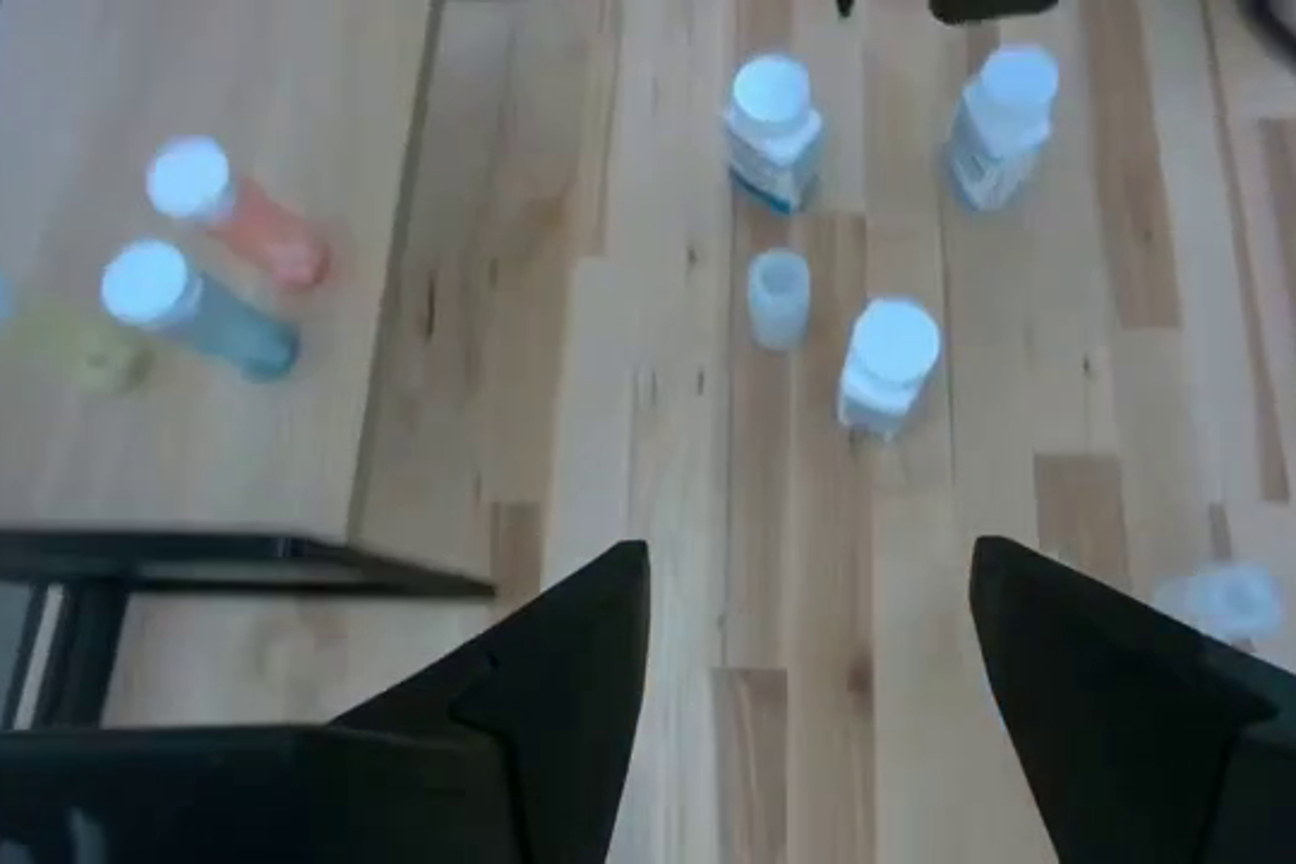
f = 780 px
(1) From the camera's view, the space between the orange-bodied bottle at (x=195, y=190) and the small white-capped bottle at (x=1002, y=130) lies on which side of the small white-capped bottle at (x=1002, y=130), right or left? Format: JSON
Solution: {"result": "left"}
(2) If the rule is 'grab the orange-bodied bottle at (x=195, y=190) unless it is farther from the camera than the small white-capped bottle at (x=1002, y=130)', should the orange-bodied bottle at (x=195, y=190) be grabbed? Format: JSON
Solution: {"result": "yes"}
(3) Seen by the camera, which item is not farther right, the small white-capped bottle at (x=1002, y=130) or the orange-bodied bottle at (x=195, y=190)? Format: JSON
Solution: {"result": "the orange-bodied bottle"}
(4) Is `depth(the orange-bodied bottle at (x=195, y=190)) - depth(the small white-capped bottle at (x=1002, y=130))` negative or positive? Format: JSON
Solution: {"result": "negative"}
